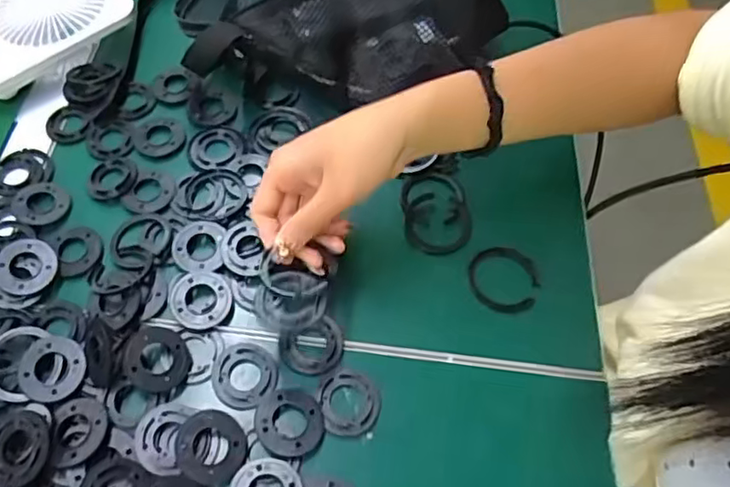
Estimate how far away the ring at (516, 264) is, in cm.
44.8
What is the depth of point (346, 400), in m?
0.401
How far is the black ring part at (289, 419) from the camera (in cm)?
39.5
